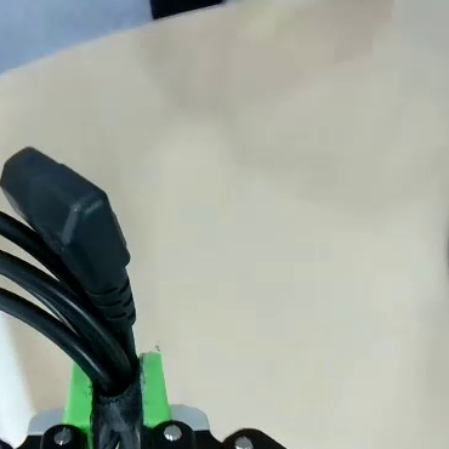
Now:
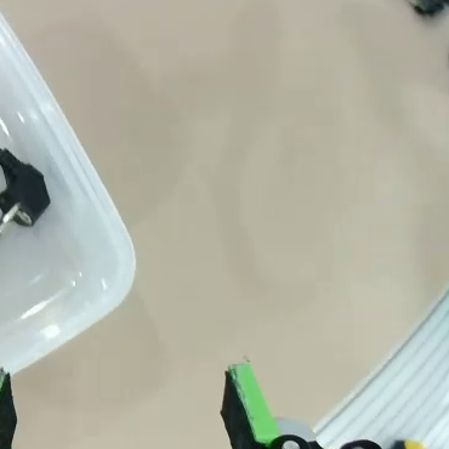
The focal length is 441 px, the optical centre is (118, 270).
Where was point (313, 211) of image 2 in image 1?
[283, 431]
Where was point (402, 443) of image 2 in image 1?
out of view
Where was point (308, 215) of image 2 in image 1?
[275, 433]
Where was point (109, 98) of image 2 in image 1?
hidden
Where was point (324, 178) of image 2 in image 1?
[312, 401]
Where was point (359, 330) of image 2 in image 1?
out of view
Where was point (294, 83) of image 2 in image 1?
[329, 287]
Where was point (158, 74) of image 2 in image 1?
[165, 258]
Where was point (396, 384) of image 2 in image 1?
out of view
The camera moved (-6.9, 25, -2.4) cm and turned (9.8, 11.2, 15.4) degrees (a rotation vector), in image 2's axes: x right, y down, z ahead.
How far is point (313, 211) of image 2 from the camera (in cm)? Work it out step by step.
Match in image 1: (283, 431)
Lens distortion: too large to triangulate
Depth ≈ 42.4 cm
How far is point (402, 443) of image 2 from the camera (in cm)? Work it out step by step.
Match in image 1: out of view, so can't triangulate
Depth ≈ 56.9 cm
